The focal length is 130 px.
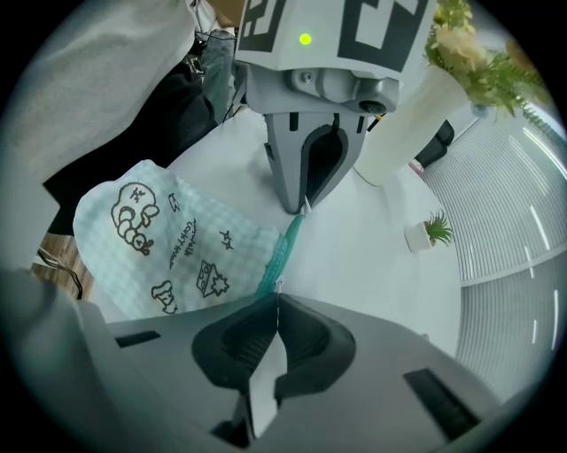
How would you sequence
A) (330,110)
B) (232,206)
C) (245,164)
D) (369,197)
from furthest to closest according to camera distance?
(369,197) → (245,164) → (232,206) → (330,110)

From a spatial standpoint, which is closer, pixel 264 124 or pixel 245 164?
pixel 245 164

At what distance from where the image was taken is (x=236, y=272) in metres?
0.09

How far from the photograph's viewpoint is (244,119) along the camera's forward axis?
0.21 m

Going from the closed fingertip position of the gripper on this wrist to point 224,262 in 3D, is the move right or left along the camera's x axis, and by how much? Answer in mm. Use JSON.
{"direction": "left", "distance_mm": 33}

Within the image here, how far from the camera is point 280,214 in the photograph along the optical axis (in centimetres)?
15.1

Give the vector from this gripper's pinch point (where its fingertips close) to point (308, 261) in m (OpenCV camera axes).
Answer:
(0.037, -0.018, 0.033)

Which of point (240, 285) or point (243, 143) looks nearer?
point (240, 285)

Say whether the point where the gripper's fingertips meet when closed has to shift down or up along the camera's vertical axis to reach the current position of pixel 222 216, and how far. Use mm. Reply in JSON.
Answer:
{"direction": "up", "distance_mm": 63}

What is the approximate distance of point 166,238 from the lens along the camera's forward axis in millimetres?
75

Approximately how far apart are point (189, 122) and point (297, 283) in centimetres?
24.9

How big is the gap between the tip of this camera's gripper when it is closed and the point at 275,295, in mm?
10

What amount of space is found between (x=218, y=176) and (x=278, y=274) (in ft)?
0.44

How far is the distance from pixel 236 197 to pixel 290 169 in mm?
73

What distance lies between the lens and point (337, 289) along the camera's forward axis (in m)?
0.14

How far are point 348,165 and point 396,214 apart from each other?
0.21 metres

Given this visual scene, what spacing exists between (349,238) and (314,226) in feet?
0.17

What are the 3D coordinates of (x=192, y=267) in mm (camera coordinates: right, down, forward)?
(-69, 31, 91)

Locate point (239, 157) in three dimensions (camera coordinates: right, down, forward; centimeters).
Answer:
(-5.8, -10.0, 17.0)

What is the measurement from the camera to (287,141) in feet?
0.27

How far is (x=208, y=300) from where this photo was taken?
78 millimetres

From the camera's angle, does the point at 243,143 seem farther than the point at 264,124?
No

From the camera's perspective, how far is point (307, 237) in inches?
5.90

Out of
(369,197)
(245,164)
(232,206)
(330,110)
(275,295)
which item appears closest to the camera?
(330,110)

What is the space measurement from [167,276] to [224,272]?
39 mm

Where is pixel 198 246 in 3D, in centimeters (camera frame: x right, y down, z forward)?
(-6.3, 1.4, 9.4)

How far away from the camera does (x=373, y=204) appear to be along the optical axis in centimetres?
20.9
